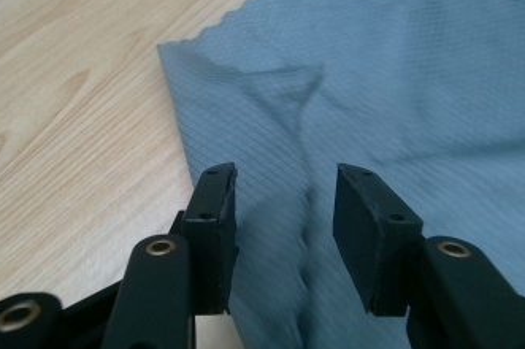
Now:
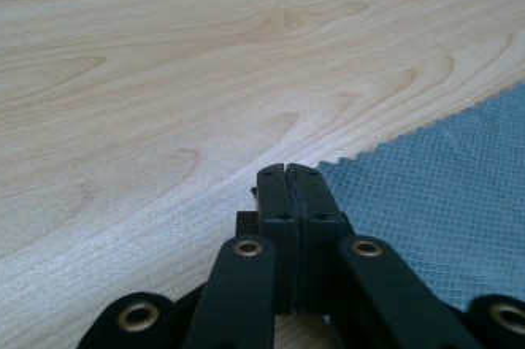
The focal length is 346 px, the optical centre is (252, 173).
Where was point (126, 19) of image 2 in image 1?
out of view
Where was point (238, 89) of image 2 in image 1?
[40, 68]
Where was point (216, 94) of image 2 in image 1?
[21, 80]
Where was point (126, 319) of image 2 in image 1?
on the gripper
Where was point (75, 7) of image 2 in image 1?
out of view
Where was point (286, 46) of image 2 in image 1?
[84, 10]
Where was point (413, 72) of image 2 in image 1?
out of view
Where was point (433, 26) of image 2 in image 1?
out of view
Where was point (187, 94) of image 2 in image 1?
out of view
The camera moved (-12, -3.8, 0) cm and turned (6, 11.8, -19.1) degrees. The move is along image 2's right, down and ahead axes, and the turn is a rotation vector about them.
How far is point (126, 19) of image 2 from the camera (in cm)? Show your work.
In image 1: out of view, so can't triangulate
Estimated depth ≈ 17.3 cm
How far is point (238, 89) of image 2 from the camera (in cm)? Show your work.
In image 1: (40, 68)
Lens distortion: small
With the camera's turn undone = (40, 68) rotated by (-6, -11.8, 19.1) degrees = (-12, 11)
Shift in x = -12 − 238 = -250 px
Pixels from centre = -12 − 252 = -264 px
Depth = (focal length × move right − pixels from centre × move ahead) / shift = (346 × (-12) − (-264) × 0) / (-250) = (-4152 − 0) / (-250) = -4152 / (-250) = 16.6 cm
